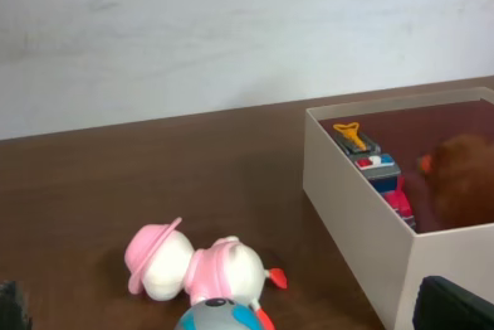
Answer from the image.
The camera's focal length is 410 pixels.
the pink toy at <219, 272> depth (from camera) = 0.284 m
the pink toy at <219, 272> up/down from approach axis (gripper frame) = Down: 0.126 m
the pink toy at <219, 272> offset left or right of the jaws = Left: 0.004 m
